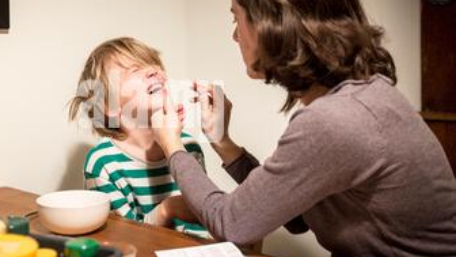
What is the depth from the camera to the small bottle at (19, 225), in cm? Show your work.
Edge pixels: (6, 225), (29, 225)
Real span parallel to the image plane ≈ 3.7 cm
Apparent span = 29 − 6 = 23 px
Focal length ≈ 540 px
Depth = focal length × real span ÷ apparent span = 540 × 3.7 ÷ 23 = 86.9 cm
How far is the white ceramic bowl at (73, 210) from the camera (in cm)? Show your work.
Edge pixels: (37, 211), (110, 211)
Real span parallel to the image plane ≈ 15.9 cm
Apparent span = 110 − 37 = 73 px
Depth = focal length × real span ÷ apparent span = 540 × 15.9 ÷ 73 = 117.6 cm
